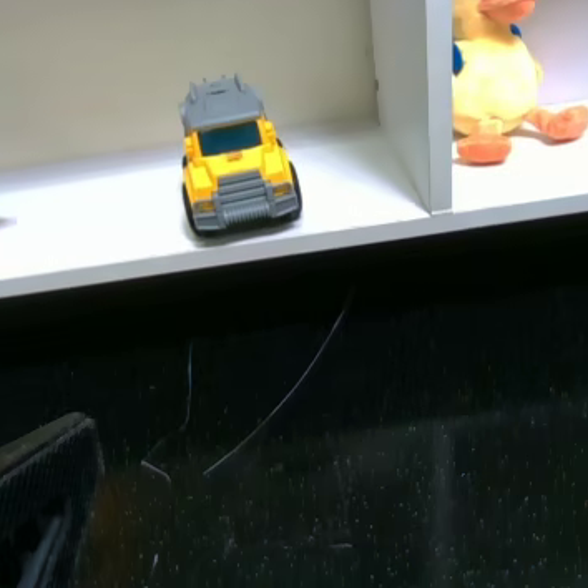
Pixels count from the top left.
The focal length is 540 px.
[request] Compared with the spot now at the image centre, does the yellow duck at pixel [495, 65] slip out of the picture earlier or later when the camera turns left?
[reply] Earlier
[request] Measuring horizontal pixel position from the image's left edge, is the yellow truck nearer to that edge than the yellow duck?
[reply] Yes
